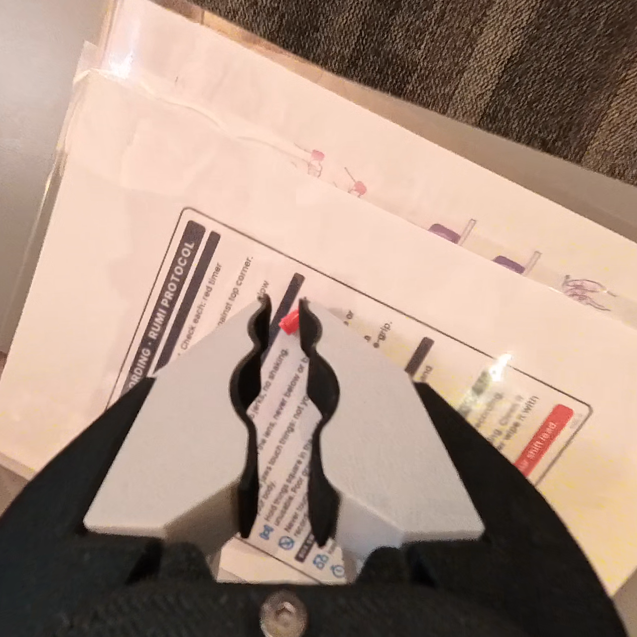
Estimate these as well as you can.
How far is the spot at (1, 475) from where the picture was taken, in inches? Leave out the unit.
7.4
Guess how far the spot at (417, 173) is from the lens. Answer in inches. Leave out the unit.
6.1
depth from camera for the spot at (281, 62)
Answer in inches. Leave out the unit.
6.0
is the spot at (269, 184) closer than 4 in to the camera
Return a boolean.
false
How far does the spot at (417, 173) sit from the spot at (1, 475), in inches? Leave out the unit.
9.4
What distance separates the spot at (189, 260) from the camera, in inches? Leave out the unit.
6.5
